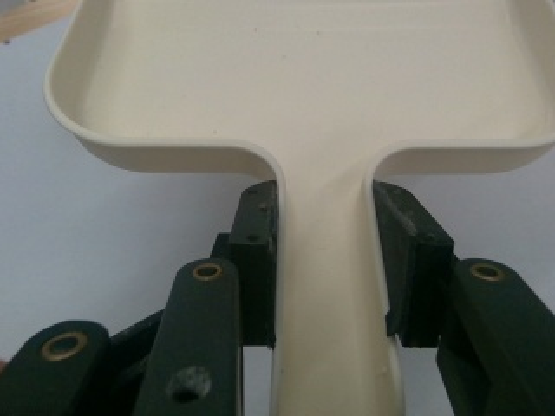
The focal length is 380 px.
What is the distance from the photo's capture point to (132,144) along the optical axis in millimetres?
93

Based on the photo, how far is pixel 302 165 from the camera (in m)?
0.112

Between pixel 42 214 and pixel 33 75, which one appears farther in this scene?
pixel 33 75

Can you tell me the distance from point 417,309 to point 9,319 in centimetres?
18.8

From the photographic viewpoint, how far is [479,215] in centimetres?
19.1

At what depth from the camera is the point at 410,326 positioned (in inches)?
2.86

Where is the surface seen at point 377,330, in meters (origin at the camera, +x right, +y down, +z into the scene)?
(0.023, 0.028, 0.085)

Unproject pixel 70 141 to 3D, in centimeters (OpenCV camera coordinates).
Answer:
(-13.4, -4.3, 24.5)

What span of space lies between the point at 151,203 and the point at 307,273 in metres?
0.138

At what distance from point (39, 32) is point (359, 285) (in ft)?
1.201

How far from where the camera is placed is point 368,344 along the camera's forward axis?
0.087m

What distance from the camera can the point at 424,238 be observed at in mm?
69

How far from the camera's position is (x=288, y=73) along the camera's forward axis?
5.27 inches

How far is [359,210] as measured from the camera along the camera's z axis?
10.1 centimetres

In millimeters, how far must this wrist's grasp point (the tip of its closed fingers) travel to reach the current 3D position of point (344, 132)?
28

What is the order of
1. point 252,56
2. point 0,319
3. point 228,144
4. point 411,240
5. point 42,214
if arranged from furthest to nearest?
1. point 42,214
2. point 0,319
3. point 252,56
4. point 228,144
5. point 411,240

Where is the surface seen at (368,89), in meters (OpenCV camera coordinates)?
(0.031, -0.041, 0.129)

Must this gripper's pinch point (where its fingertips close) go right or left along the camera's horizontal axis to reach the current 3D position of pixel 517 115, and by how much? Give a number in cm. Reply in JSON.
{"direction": "right", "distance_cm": 6.7}

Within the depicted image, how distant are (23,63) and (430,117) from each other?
0.320 meters

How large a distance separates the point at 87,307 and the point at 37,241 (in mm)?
53

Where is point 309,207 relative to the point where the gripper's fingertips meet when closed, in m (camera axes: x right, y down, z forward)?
(-0.003, -0.002, -0.008)

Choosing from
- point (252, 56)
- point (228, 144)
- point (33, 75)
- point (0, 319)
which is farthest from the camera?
point (33, 75)

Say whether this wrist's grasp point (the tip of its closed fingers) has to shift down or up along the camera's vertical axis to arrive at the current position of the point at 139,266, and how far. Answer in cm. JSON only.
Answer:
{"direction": "down", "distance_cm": 2.7}

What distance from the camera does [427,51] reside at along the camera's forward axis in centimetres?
13.7

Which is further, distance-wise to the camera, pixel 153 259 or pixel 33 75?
pixel 33 75

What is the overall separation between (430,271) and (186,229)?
0.149 metres

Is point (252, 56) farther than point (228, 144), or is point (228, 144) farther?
point (252, 56)
